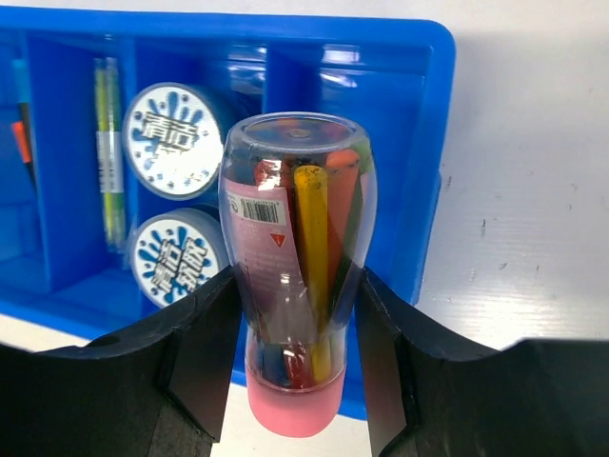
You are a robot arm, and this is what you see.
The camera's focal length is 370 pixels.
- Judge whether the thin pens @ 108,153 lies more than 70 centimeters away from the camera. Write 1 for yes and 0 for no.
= 0
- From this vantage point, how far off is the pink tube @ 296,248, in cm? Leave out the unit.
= 10.9
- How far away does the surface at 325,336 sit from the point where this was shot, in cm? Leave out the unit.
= 12.9
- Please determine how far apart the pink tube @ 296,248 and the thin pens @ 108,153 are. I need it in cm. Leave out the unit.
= 24.6
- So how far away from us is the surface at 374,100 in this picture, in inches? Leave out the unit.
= 9.3
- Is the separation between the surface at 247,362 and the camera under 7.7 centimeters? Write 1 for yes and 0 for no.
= 0
